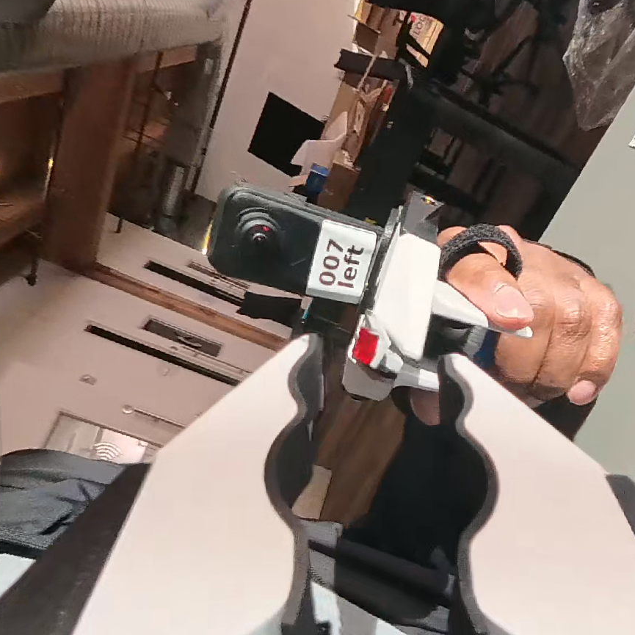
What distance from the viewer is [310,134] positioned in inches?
161.04

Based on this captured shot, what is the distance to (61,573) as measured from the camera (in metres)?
0.08

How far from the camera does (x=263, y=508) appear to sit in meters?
0.09

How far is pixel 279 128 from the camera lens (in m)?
4.11

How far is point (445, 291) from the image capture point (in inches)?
8.14

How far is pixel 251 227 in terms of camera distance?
0.986 feet

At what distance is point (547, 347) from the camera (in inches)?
9.59
